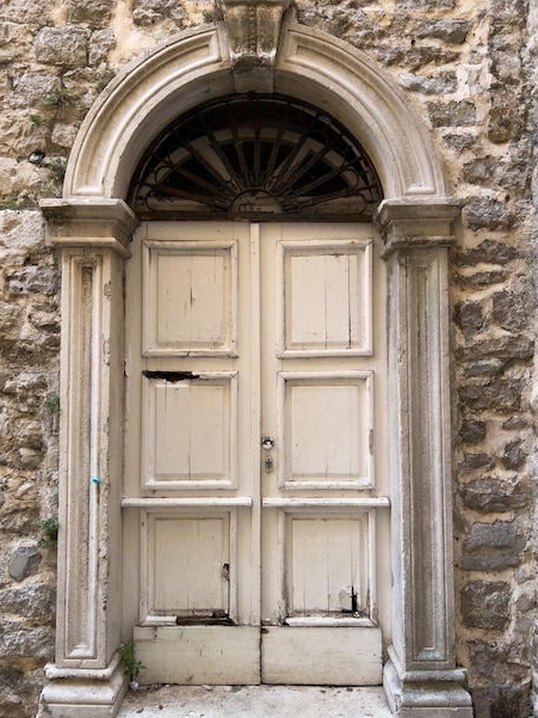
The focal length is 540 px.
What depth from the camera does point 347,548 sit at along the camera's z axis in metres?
2.89

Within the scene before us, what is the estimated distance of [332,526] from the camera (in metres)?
2.90

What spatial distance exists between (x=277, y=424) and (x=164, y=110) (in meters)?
1.73

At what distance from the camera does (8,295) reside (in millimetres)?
2721

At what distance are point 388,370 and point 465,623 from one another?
50.7 inches

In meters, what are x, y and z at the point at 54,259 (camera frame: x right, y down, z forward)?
(-1.08, -0.50, 2.73)

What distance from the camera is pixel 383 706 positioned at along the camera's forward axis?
2.66m

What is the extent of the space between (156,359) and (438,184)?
1692mm

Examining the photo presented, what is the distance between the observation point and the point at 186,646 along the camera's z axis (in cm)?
284

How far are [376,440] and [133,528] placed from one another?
4.50ft

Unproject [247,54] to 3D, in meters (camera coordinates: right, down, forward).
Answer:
(-0.11, -1.51, 2.71)

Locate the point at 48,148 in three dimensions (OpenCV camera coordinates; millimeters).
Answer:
(-1119, -1064, 2762)

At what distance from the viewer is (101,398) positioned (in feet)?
8.79

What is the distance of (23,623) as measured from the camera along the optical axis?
8.73 feet

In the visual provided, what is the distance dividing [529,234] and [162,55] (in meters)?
2.03

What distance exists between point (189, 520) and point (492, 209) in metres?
2.23

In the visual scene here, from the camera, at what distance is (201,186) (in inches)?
118

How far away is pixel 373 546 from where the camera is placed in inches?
112
